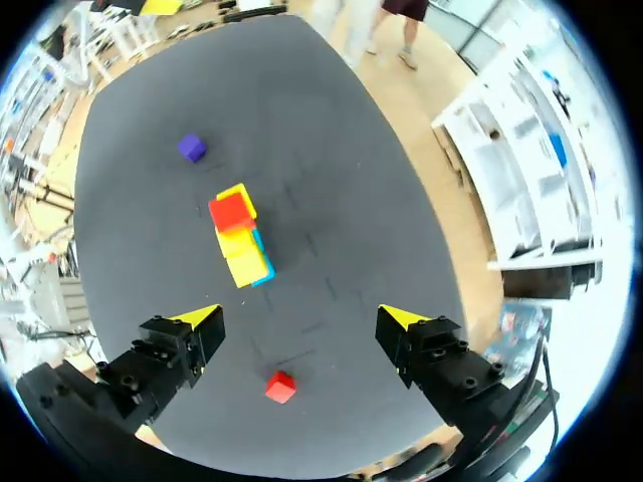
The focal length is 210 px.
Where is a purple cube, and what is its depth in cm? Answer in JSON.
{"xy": [191, 146], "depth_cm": 26.1}
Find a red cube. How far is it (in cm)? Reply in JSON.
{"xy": [228, 211], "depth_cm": 16.6}
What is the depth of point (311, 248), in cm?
28.7
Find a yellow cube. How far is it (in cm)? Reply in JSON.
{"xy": [248, 266], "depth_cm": 18.9}
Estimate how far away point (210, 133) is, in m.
0.297
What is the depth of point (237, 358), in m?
0.254
